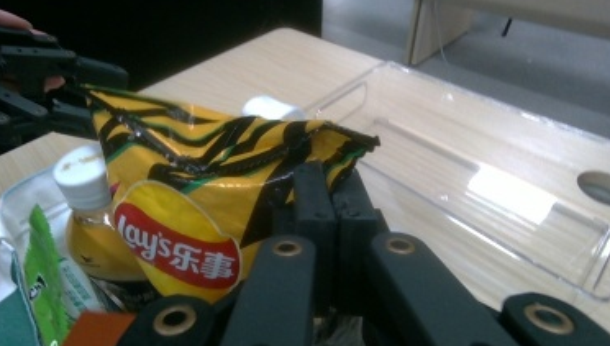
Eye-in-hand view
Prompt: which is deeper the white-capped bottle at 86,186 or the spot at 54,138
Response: The spot at 54,138 is farther.

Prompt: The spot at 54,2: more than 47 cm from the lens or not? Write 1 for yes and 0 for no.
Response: 1

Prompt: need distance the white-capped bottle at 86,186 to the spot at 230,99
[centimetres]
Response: Close to 36.2 cm.

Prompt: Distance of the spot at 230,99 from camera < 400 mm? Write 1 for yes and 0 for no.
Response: 0

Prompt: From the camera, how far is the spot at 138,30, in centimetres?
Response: That's 121.1 cm.

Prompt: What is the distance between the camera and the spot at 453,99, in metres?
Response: 0.475 m, roughly.

